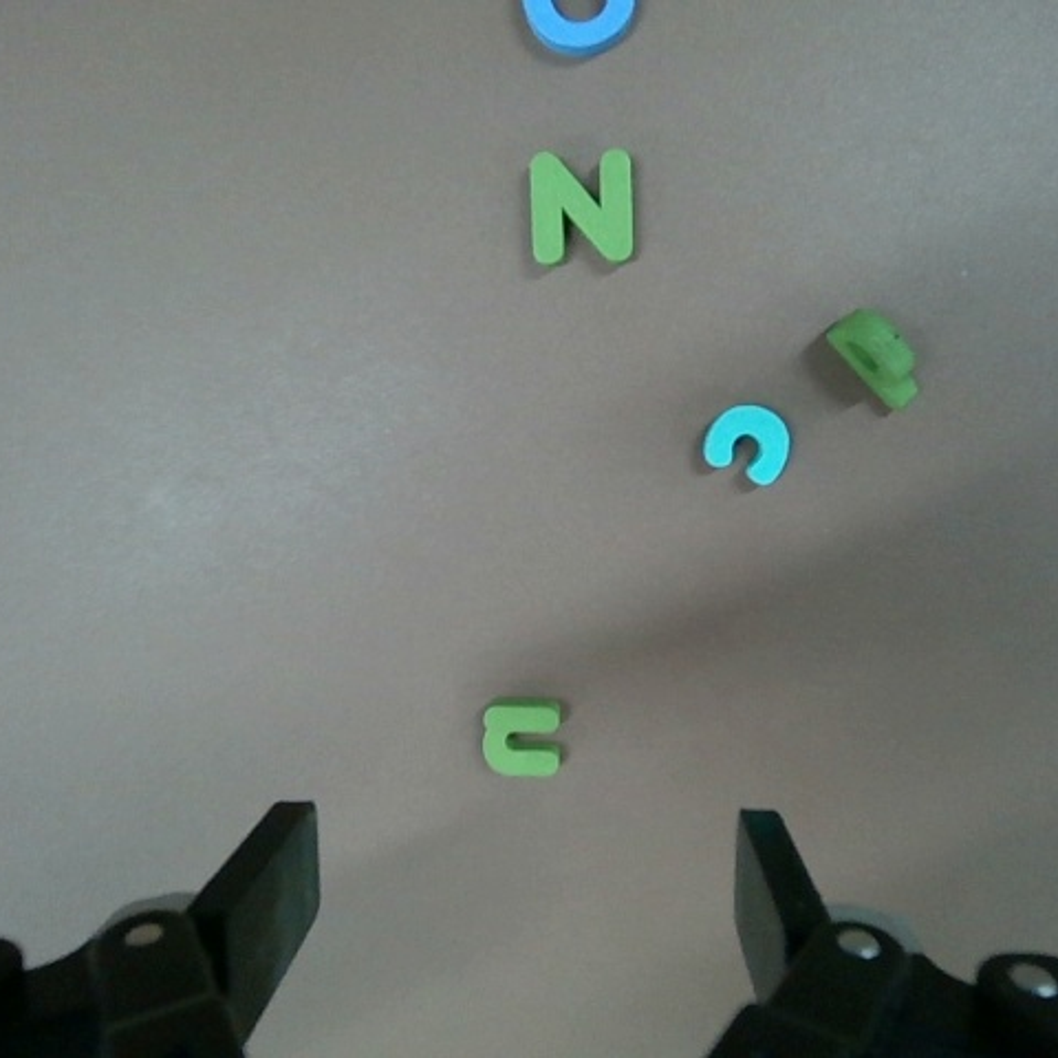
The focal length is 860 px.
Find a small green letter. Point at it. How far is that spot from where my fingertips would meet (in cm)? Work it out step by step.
Where the fingertips would meet: at (526, 861), depth ≈ 16.4 cm
Small green letter: at (560, 199), depth ≈ 24.9 cm
Forward = object depth − fingertip depth = 24.9 − 16.4 = 8.5 cm
Right of the fingertips ≈ 0.5 cm
Down from the fingertips ≈ -16.1 cm
Distance = √(forward² + right² + down²) = √(8.5² + 0.5² + (-16.1)²) = 18.2 cm
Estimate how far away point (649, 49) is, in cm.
25.0
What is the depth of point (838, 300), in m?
0.260
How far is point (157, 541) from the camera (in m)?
0.272
